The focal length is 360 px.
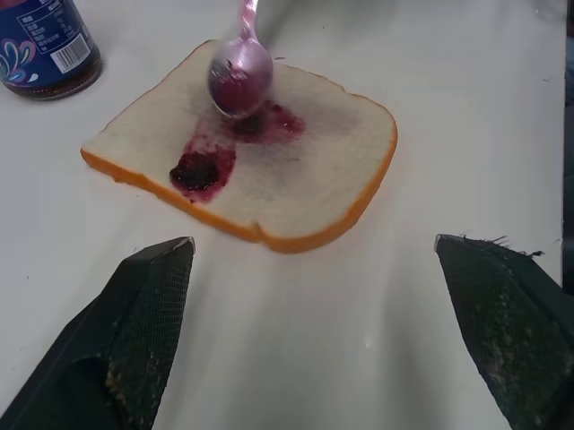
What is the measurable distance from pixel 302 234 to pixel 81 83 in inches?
6.96

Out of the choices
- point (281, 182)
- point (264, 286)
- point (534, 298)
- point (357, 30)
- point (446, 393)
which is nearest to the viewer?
point (534, 298)

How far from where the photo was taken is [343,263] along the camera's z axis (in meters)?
0.150

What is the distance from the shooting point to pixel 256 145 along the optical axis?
0.588ft

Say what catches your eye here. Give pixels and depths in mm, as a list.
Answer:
- spoon [240,67]: 152 mm
- bread slice [305,171]: 171 mm

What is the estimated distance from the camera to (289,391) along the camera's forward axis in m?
0.125

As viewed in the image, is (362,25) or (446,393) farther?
(362,25)

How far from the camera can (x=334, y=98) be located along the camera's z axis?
0.197 m

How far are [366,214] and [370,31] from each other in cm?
15.1

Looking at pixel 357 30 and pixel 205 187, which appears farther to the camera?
pixel 357 30

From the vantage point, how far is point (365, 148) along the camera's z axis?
17.7cm

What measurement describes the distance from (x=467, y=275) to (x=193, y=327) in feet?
0.328

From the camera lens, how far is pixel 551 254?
14.9 centimetres

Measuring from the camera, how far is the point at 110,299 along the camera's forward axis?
0.218 ft

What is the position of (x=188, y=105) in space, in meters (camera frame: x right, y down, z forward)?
(-0.055, -0.062, 0.198)

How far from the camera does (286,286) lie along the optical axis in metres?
0.145

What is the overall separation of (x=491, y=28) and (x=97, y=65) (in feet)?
0.872

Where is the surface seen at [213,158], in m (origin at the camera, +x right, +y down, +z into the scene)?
(-0.036, -0.028, 0.174)
